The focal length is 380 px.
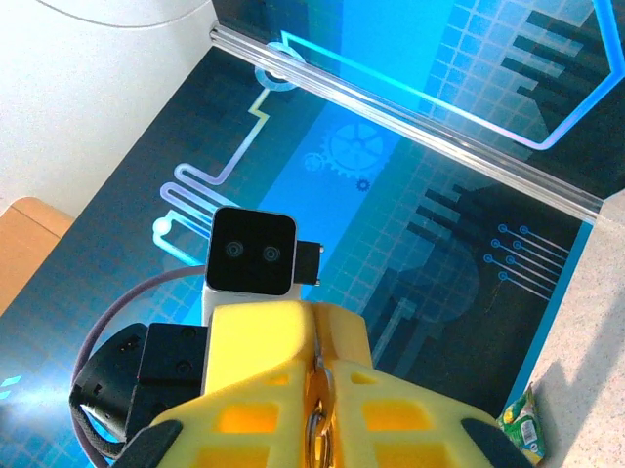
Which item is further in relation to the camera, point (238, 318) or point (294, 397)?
point (238, 318)

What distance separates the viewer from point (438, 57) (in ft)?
2.251

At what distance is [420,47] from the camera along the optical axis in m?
0.693

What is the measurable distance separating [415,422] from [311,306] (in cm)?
3.9

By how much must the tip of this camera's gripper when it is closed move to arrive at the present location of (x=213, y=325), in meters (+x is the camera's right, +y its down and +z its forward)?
(-0.030, -0.009, 0.017)

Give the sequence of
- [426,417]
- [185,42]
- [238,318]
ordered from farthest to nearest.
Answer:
1. [185,42]
2. [238,318]
3. [426,417]

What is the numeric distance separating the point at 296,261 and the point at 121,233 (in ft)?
2.533

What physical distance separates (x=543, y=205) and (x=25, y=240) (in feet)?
3.698

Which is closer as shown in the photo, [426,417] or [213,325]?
[426,417]

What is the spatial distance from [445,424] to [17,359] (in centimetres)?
97.3

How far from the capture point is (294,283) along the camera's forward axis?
18.9cm

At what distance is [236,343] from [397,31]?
0.735 meters

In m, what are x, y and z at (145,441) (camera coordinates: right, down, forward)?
(-0.026, 0.031, 0.058)

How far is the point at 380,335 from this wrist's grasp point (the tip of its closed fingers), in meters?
0.680

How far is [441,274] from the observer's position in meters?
0.768

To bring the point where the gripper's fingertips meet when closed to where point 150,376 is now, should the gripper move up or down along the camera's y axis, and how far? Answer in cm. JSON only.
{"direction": "down", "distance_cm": 2.0}

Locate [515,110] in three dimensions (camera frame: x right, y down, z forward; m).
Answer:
(0.368, -0.233, 0.694)

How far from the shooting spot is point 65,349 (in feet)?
2.541

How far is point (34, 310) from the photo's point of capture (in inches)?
31.57

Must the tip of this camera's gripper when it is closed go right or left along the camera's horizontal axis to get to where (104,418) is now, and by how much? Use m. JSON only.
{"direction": "left", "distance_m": 0.117}

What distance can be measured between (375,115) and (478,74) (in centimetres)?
24.8

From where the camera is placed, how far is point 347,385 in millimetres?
75

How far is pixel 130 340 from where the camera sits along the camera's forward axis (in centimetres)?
22.5

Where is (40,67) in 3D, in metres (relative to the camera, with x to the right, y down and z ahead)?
(-0.518, -0.323, 0.717)

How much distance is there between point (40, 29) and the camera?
693 millimetres

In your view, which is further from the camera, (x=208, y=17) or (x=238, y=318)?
(x=208, y=17)

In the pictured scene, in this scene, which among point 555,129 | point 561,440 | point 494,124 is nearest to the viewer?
point 561,440
